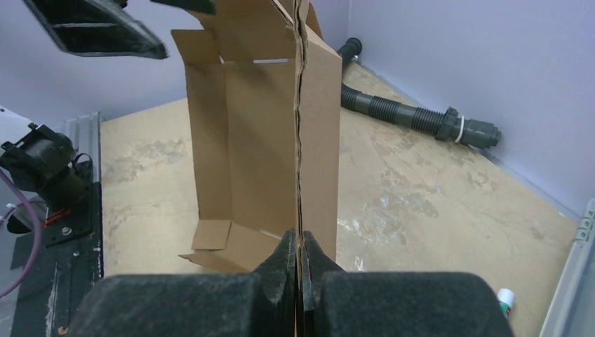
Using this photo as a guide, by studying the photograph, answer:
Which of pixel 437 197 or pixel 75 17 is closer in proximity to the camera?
pixel 75 17

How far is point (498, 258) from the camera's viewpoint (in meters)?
0.451

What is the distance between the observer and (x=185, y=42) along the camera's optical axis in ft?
1.285

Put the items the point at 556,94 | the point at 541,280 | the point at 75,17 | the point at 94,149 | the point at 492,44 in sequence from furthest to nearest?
the point at 94,149 > the point at 492,44 > the point at 556,94 > the point at 541,280 > the point at 75,17

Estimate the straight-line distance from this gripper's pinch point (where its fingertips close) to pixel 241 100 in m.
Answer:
0.315

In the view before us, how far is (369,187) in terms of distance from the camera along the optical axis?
0.559 m

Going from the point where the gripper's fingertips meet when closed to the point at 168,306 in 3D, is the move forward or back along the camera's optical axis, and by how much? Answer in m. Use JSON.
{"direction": "back", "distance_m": 0.117}

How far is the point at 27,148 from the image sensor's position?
45.5cm

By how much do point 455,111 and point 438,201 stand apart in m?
0.200

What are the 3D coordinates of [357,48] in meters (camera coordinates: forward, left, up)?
(0.892, -0.159, 0.364)

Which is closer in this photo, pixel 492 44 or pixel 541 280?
pixel 541 280

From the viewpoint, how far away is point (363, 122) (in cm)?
69.3

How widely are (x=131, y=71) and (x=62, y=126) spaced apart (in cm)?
22.1

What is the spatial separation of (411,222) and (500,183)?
0.197 meters

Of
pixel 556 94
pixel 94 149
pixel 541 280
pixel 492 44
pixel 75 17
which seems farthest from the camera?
pixel 94 149

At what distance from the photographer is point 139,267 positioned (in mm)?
471

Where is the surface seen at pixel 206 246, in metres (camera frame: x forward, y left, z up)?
(0.483, 0.153, -0.117)

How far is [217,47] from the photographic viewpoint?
1.309 feet

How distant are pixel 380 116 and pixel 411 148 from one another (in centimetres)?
10.5

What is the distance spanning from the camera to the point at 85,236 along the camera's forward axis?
1.678 feet

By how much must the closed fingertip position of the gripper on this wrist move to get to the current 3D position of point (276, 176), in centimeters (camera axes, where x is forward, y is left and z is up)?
(28.8, 3.7, 2.0)

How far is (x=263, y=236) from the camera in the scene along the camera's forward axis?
1.579 feet

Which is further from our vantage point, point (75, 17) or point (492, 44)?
point (492, 44)

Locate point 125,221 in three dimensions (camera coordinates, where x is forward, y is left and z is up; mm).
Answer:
(535, 315, -86)

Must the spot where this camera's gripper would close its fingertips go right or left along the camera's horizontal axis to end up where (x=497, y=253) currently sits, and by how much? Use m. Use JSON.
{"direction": "right", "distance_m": 0.296}

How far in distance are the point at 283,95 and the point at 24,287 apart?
1.560 ft

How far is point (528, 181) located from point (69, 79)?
99.2 cm
